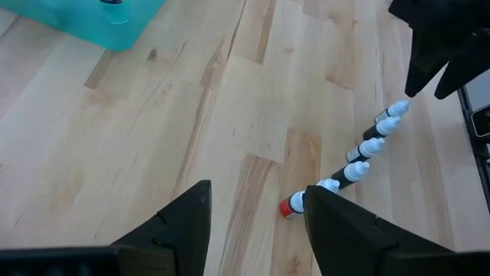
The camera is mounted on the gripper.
<question>If the small white-capped bottle near (292, 205) tows the tiny white-capped bottle near (398, 109) behind it, which way is the pair heading in the image, left or right? Answer in JSON.</question>
<answer>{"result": "left"}</answer>
<question>When handing tools across in bottom-to-top image order, which of the tiny white-capped bottle near (398, 109) or the small white-capped bottle near (292, 205) passes over first? Answer in JSON.</question>
<answer>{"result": "the small white-capped bottle"}</answer>
<question>If the image were rotated 90 degrees counterclockwise, would the tiny white-capped bottle near (398, 109) be above or below the small white-capped bottle near (292, 205)? Answer in JSON.</question>
<answer>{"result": "above"}</answer>
<question>Suppose the image is rotated 180 degrees. Which of the tiny white-capped bottle near (398, 109) or the small white-capped bottle near (292, 205) would end up nearer the top edge? Answer in JSON.</question>
<answer>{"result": "the small white-capped bottle"}</answer>
